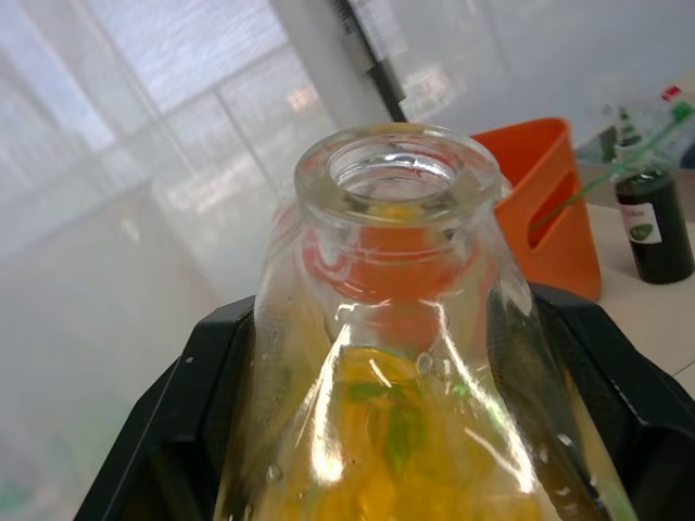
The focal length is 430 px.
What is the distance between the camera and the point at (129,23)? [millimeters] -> About 583 millimeters.
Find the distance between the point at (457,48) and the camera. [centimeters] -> I'd estimate 69.7 centimeters.
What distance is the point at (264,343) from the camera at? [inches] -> Maybe 3.0 inches.
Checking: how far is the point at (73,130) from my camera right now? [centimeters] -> It's roughly 59.6 centimeters from the lens.
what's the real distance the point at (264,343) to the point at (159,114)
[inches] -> 25.3 inches
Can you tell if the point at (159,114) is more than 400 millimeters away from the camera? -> Yes
